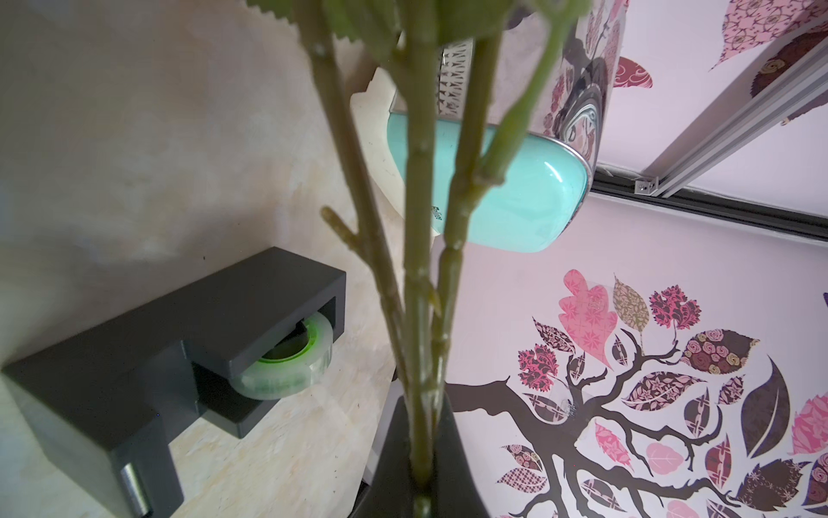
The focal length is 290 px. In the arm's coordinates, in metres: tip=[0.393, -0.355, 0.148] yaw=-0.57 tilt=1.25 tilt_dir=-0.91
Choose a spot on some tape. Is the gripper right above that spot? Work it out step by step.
Tape: pixel (274, 378)
Where the gripper would land: (207, 329)
Gap right in the image ≈ -0.001 m
Gap up in the image ≈ -0.023 m
Image right, in the arm's axes = (cos(yaw), sin(yaw)) = (cos(-0.57), sin(-0.57)) = (0.842, -0.540)
Image up, in the arm's axes = (-sin(yaw), cos(yaw)) = (0.540, 0.842)
Move = gap right × image right + gap up × image up = -0.001 × (0.842, -0.540) + (-0.023) × (0.540, 0.842) = (-0.013, -0.019) m
Goal = tip + move = (0.393, -0.355) + (-0.013, -0.019) = (0.380, -0.374) m
Length of the move = √((-0.013)² + (-0.019)²) = 0.023 m
Lined up (within 0.02 m)? 0.023 ≥ 0.02, so no
